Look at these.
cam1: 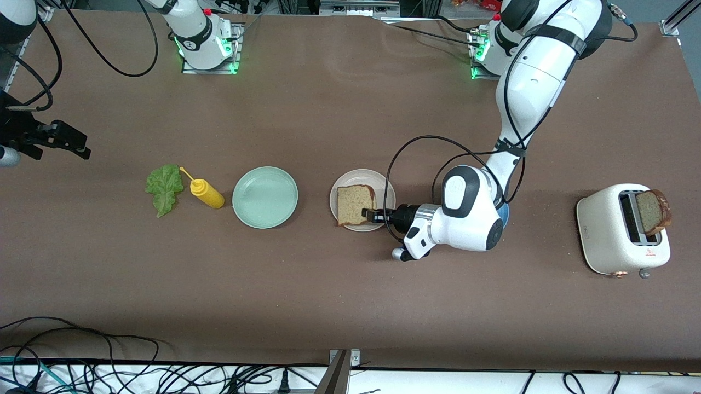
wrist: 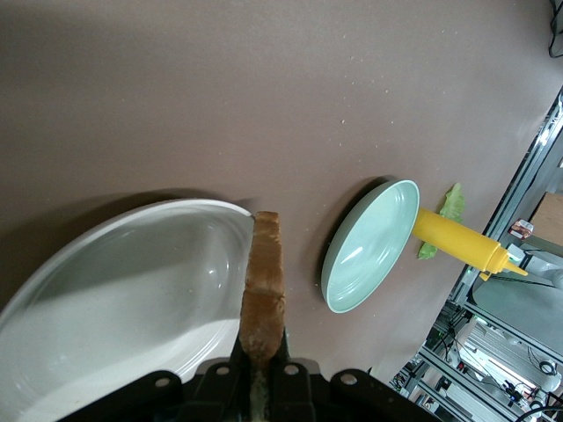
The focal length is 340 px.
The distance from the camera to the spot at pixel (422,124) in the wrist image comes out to 444 mm.
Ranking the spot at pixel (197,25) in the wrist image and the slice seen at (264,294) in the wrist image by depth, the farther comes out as the spot at pixel (197,25) in the wrist image.
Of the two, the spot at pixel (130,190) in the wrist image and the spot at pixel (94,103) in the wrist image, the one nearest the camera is the spot at pixel (94,103) in the wrist image.
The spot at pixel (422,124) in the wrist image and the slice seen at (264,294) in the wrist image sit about 391 mm from each other.
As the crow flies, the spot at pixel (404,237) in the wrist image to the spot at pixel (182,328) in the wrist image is 370 mm.
